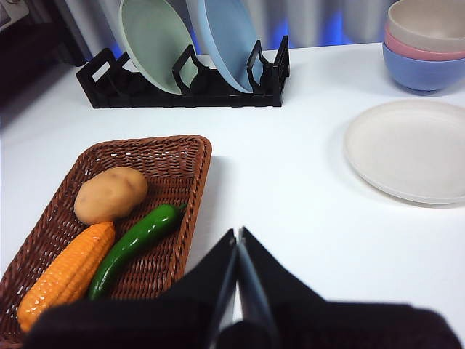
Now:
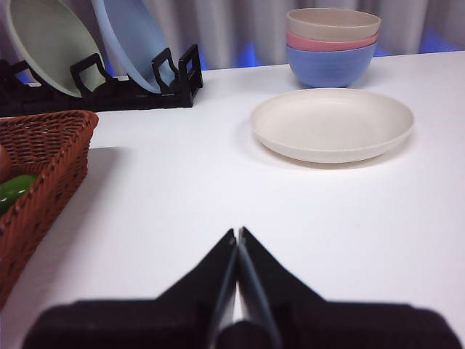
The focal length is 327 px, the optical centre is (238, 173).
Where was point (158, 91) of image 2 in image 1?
[250, 91]
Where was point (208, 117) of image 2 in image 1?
[298, 121]
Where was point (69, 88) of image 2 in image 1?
[170, 85]
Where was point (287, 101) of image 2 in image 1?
[380, 112]
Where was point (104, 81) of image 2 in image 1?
[197, 71]
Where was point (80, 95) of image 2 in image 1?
[180, 92]
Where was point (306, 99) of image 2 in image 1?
[400, 110]
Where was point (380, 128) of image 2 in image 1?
out of view
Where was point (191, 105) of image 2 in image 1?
[280, 104]
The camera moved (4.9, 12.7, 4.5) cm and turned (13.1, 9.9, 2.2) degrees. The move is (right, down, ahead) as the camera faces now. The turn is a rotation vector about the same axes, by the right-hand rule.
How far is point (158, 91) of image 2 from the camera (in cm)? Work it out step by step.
Same point in image 1: (250, 91)
Lens distortion: small
With the camera's turn undone = (250, 91) rotated by (-13.1, -9.9, -2.2) degrees = (192, 168)
Disparity in y = 168 - 91 = 77 px
Pixels from centre = 168 - 173 = -5 px
Depth = (focal length * move down - pixels from centre * move ahead) / disparity = (327 * 12.7 - (-5) * 4.5) / 77 = (4152.9 - (-22.5)) / 77 = 4175.4 / 77 = 54.2 cm
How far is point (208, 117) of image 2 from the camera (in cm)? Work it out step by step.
Same point in image 1: (298, 121)
Lens distortion: small
With the camera's turn undone = (298, 121) rotated by (-13.1, -9.9, -2.2) degrees = (240, 195)
Disparity in y = 195 - 117 = 78 px
Pixels from centre = 195 - 173 = 22 px
Depth = (focal length * move down - pixels from centre * move ahead) / disparity = (327 * 12.7 - 22 * 4.5) / 78 = (4152.9 - 99) / 78 = 4053.9 / 78 = 52.0 cm
